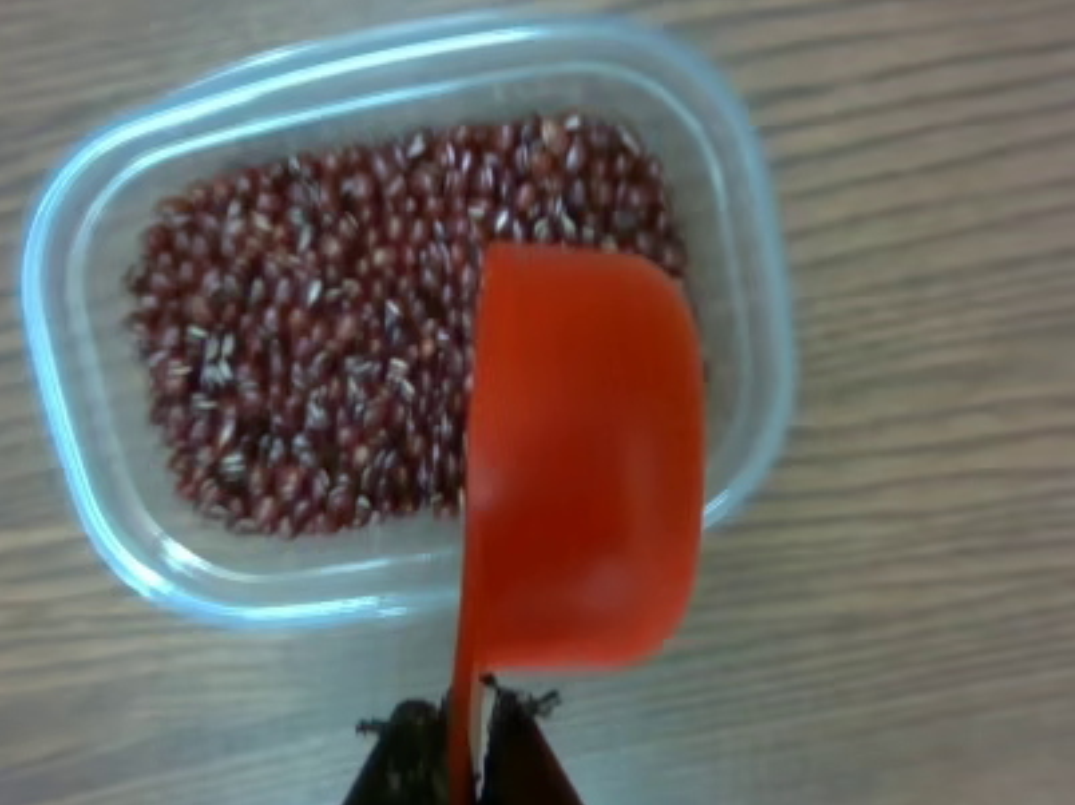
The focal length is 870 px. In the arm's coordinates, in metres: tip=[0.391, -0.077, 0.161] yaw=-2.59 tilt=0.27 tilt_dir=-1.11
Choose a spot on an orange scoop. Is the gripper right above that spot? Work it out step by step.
Orange scoop: at (554, 613)
Spot straight below the gripper: (474, 460)
Offset right in the picture ≈ 0.008 m
Offset up in the picture ≈ 0.014 m (measured parallel to the ground, though from here the point appears below the landing spot)
Picture right, in the arm's axes = (cos(yaw), sin(yaw)) = (cos(-2.59), sin(-2.59)) = (-0.852, -0.524)
Picture up, in the arm's axes = (-sin(yaw), cos(yaw)) = (0.524, -0.852)
Move = offset right · picture right + offset up · picture up = 0.008 · (-0.852, -0.524) + 0.014 · (0.524, -0.852) = (0.001, -0.016) m
Target = tip + move = (0.391, -0.077) + (0.001, -0.016) = (0.392, -0.093) m
Length of the move = √(0.001² + (-0.016)²) = 0.016 m
Lined up (within 0.02 m)? 0.016 < 0.02, so yes
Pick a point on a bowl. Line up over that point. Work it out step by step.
Bowl: at (375, 84)
Spot straight below the gripper: (474, 460)
Offset right in the picture ≈ -0.021 m
Offset up in the picture ≈ 0.092 m
Picture right, in the arm's axes = (cos(yaw), sin(yaw)) = (cos(-2.59), sin(-2.59)) = (-0.852, -0.524)
Picture up, in the arm's axes = (-sin(yaw), cos(yaw)) = (0.524, -0.852)
Move = offset right · picture right + offset up · picture up = -0.021 · (-0.852, -0.524) + 0.092 · (0.524, -0.852) = (0.066, -0.067) m
Target = tip + move = (0.391, -0.077) + (0.066, -0.067) = (0.457, -0.144) m
Length of the move = √(0.066² + (-0.067)²) = 0.094 m
Lined up to begin with (within 0.02 m)? 0.094 ≥ 0.02, so no
